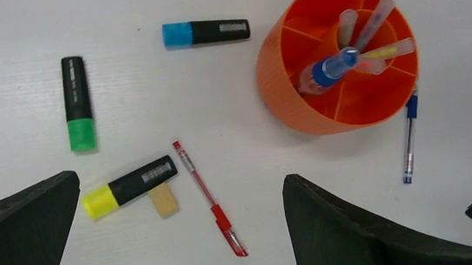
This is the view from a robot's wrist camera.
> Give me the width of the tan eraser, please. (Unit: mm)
24 mm
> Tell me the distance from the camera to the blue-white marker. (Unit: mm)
267 mm
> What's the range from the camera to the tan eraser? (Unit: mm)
363 mm
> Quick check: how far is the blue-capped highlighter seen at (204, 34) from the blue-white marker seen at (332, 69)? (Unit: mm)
171 mm
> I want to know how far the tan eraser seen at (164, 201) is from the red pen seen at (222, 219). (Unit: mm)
68 mm
